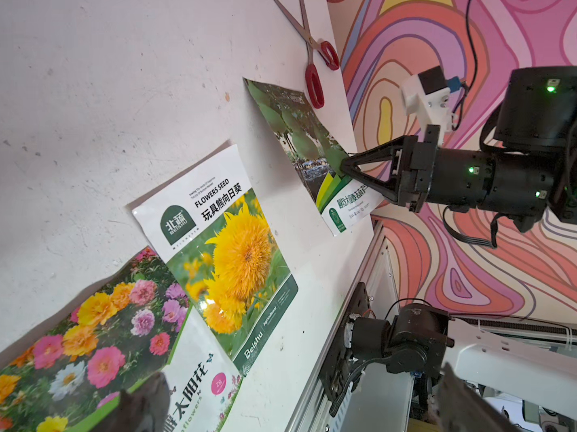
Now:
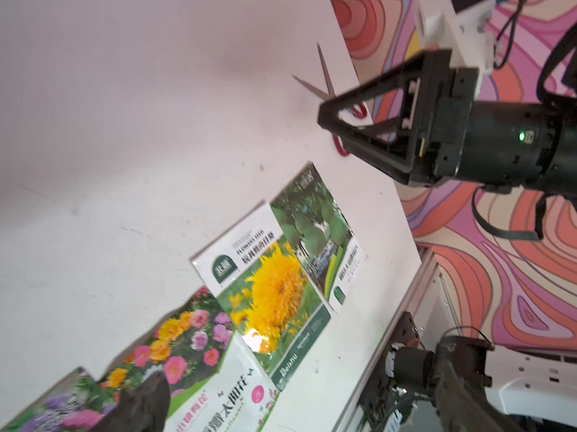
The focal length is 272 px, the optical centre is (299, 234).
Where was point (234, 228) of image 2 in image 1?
[191, 171]
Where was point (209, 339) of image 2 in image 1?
[157, 320]
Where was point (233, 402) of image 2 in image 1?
[188, 398]
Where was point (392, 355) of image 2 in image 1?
[349, 326]
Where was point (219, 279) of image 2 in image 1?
[171, 239]
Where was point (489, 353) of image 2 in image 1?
[449, 323]
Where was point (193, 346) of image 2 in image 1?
[133, 331]
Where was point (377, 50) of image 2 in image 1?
out of view
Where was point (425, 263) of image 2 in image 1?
[376, 235]
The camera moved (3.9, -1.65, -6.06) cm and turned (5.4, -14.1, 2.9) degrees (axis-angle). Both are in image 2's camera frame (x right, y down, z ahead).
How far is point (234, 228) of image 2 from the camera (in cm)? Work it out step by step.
Match in image 1: (191, 171)
Lens distortion: small
With the camera's turn undone = (191, 171) rotated by (-5.4, 14.1, -2.9) degrees = (262, 204)
Disparity in x = 262 - 234 = 28 px
Pixels from centre = 262 - 299 = -37 px
Depth = (focal length × move right - pixels from centre × move ahead) / disparity = (272 × 3.9 - (-37) × (-6.06)) / 28 = (1060.8 - 224.22) / 28 = 836.58 / 28 = 29.9 cm
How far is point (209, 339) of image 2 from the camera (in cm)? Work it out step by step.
Match in image 1: (157, 320)
Lens distortion: small, but non-square pixels can throw off triangulation
Estimated depth ≈ 25.8 cm
